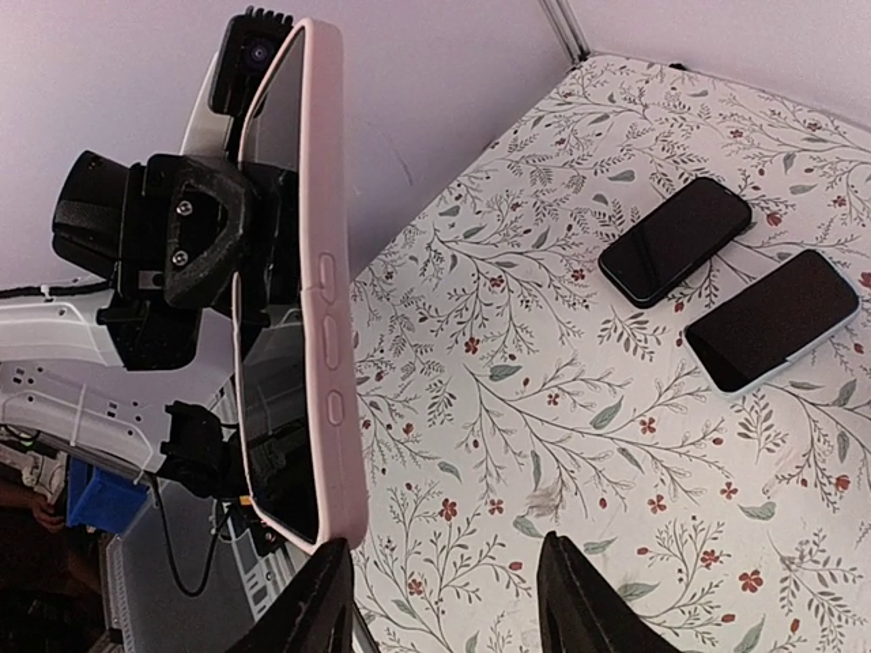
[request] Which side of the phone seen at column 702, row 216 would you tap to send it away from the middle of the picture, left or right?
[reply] left
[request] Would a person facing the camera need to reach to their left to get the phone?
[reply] yes
